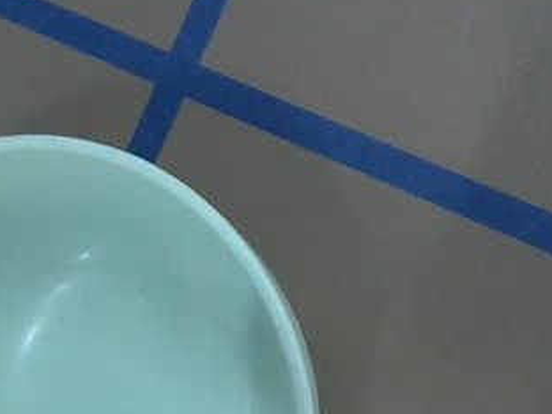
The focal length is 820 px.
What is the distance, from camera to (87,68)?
0.831 feet

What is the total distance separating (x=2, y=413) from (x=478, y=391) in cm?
12.8

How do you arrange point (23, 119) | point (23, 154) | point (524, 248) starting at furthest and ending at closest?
point (23, 119)
point (524, 248)
point (23, 154)

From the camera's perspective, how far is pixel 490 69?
218 millimetres

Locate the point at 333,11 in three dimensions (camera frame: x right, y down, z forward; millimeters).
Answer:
(16, -55, 233)

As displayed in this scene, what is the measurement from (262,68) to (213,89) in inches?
0.62

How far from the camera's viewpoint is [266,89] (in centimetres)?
23.6

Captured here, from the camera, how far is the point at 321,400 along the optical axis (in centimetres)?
22.2

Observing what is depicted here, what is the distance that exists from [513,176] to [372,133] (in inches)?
1.59

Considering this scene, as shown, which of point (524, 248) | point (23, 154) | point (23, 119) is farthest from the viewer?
point (23, 119)

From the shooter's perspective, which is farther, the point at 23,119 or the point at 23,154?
the point at 23,119

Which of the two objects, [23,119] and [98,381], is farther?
[23,119]

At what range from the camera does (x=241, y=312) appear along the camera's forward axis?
21.1 cm

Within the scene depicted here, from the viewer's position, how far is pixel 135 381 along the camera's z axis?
0.738 ft

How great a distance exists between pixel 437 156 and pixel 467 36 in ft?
0.111

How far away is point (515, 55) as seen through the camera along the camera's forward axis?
8.53 inches

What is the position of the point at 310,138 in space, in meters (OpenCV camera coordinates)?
(0.010, -0.019, 0.231)

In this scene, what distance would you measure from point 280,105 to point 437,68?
0.149 ft

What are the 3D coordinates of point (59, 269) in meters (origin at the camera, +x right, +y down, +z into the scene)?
(-0.058, 0.017, 0.227)

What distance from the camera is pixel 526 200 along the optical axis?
0.212 metres

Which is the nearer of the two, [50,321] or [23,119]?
[50,321]

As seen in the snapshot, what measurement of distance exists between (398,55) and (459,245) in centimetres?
5.5

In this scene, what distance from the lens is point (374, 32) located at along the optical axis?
22.9 centimetres
